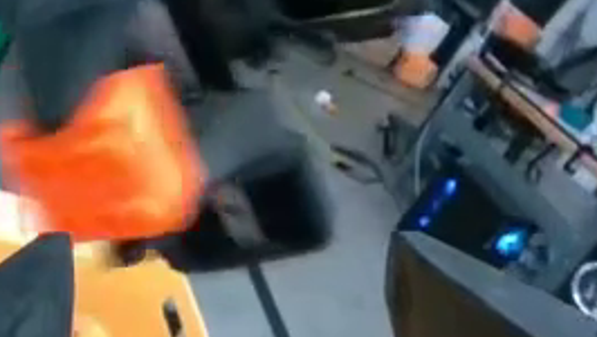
<question>Can you tell if the spot at pixel (454,232) is closer to the camera than the spot at pixel (528,52)? Write 1 for yes and 0 for no.</question>
<answer>1</answer>
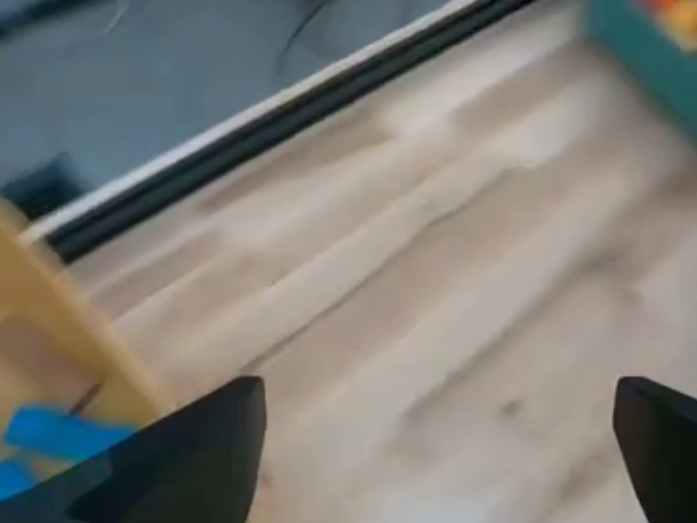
<question>Can you tell if the spot at pixel (443,390) is closer to the camera than the spot at pixel (642,486)? Write 1 for yes and 0 for no.</question>
<answer>0</answer>
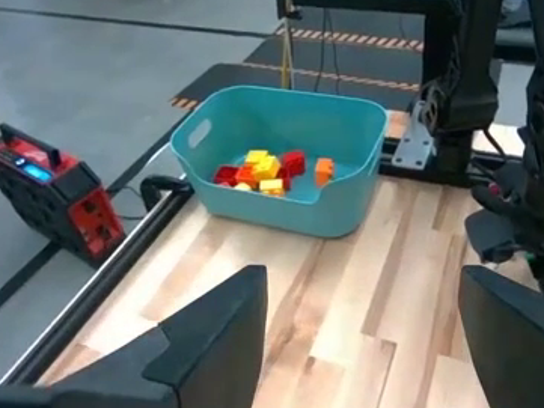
<question>Can you tell if the spot at pixel (324,137) is closer to the camera than the spot at pixel (146,20)? Write 1 for yes and 0 for no.</question>
<answer>1</answer>
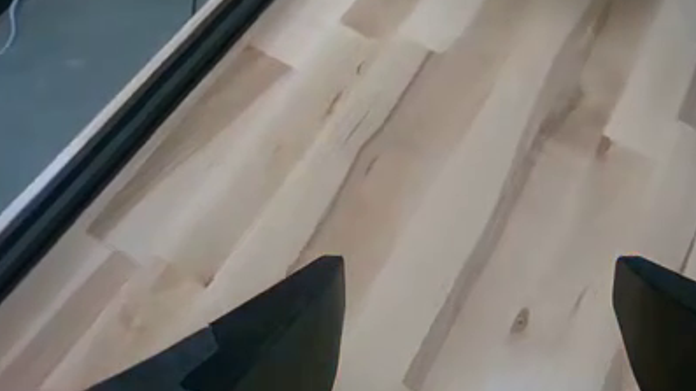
<question>Can you tell if the spot at pixel (202,62) is closer to the camera than the spot at pixel (383,383)? Write 1 for yes and 0 for no.</question>
<answer>0</answer>
